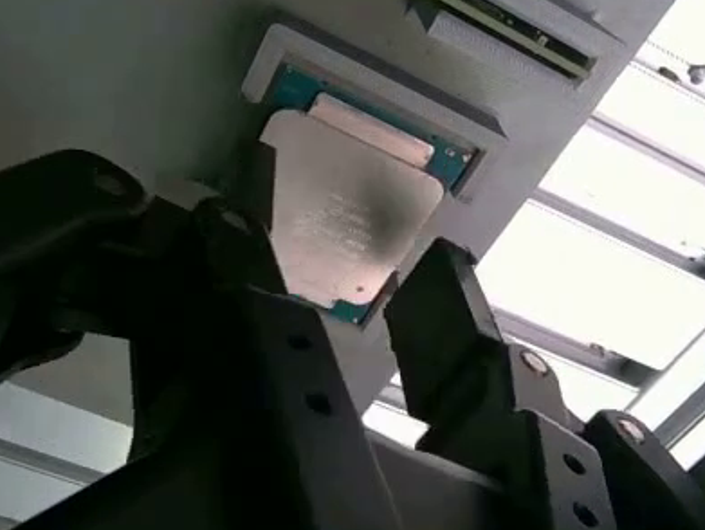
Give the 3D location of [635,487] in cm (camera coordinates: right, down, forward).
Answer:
(4.1, 3.2, 10.6)

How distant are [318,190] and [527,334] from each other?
8.6 centimetres

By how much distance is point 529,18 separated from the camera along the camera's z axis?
0.132 meters

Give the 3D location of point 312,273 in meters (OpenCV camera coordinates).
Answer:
(-0.010, 0.002, 0.172)

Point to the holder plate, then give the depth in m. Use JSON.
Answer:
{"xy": [85, 13], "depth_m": 0.150}

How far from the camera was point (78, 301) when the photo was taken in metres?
0.100

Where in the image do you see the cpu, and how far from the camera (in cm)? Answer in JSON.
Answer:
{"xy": [345, 211], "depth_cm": 16.3}

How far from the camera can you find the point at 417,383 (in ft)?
0.453

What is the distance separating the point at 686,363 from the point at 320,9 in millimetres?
151

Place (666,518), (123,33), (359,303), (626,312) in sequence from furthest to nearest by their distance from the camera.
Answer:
(626,312)
(359,303)
(123,33)
(666,518)

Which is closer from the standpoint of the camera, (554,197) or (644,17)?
(644,17)

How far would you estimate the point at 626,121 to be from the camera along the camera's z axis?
0.177m

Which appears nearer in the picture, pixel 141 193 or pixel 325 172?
pixel 141 193

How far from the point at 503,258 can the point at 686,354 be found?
67 mm

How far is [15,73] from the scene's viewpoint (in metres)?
0.156

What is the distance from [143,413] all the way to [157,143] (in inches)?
3.42

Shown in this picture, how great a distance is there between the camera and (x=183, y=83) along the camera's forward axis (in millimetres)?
160

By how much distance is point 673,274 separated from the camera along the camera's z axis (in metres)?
0.202

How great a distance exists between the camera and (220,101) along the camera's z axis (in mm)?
162
